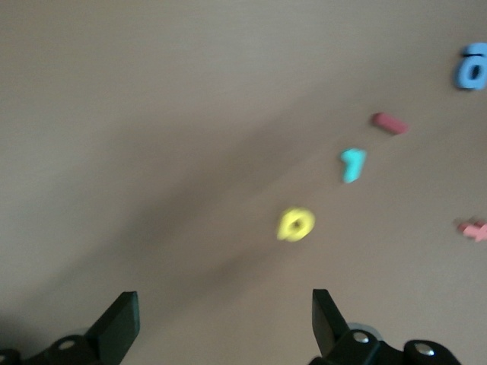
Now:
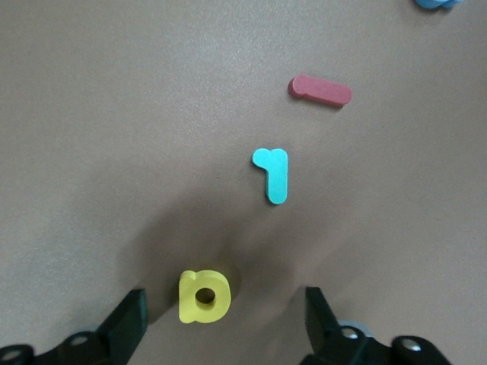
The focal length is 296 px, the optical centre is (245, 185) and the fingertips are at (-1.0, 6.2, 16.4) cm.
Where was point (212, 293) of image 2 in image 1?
[298, 224]
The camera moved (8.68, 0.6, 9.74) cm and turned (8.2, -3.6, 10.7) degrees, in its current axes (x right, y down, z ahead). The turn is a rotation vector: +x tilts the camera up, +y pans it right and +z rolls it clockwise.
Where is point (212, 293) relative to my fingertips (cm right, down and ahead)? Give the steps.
Same point in image 1: (298, 224)
Lens distortion: small
With the camera's turn undone = (298, 224) rotated by (-8.2, 3.6, -10.7) degrees = (330, 256)
Parallax in x = 330 - 212 = 118 px
Pixels from centre = 330 - 245 = 85 px
Depth = (focal length * move right - pixels from centre * move ahead) / parallax = (296 * 8.68 - 85 * 9.74) / 118 = (2569.28 - 827.9) / 118 = 1741.38 / 118 = 14.8 cm
Right of the camera = (x - centre x) * depth / focal length = (212 - 245) * 14.8 / 296 = -1.7 cm
Down from the camera = (y - centre y) * depth / focal length = (293 - 185) * 14.8 / 296 = 5.4 cm
Offset = (right, down, depth) - fingertips = (-1.7, 5.4, 14.8) - (-1.0, 6.2, 16.4) = (-0.7, -0.8, -1.6) cm
Between the fingers? maybe
